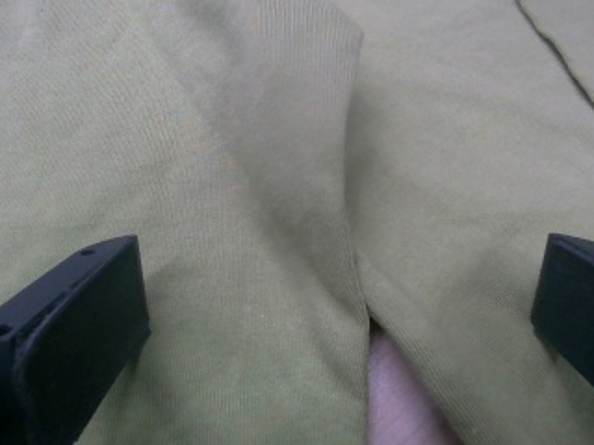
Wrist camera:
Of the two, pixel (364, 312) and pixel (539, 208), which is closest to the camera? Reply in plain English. Checking pixel (364, 312) against pixel (539, 208), the one with less depth is pixel (364, 312).
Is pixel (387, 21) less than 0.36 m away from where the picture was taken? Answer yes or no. Yes
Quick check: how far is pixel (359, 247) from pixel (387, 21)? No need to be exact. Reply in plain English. Between pixel (359, 247) and pixel (387, 21), the distance is 0.09 m.
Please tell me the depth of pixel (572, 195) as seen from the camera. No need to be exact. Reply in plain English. From the look of it, pixel (572, 195) is 0.11 m from the camera.
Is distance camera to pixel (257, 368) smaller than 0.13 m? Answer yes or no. Yes
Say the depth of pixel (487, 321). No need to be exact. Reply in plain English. The estimated depth of pixel (487, 321) from the camera is 0.09 m.
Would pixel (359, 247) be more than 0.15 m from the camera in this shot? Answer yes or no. No
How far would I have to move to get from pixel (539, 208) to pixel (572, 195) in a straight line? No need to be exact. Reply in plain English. The distance separating pixel (539, 208) and pixel (572, 195) is roughly 0.01 m.
